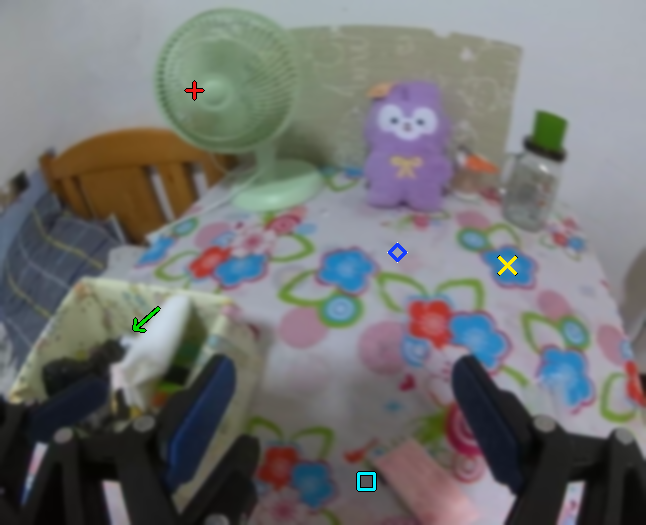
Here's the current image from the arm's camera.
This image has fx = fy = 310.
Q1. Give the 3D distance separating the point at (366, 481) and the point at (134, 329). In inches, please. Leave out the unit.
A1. 10.7

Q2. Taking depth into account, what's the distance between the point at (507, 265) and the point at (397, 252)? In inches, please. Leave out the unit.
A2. 6.2

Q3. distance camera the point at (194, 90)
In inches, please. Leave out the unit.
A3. 13.6

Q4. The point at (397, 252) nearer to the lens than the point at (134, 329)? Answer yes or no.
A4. no

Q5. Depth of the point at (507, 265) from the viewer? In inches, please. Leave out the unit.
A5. 14.7

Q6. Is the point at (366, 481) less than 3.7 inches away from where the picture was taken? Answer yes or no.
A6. no

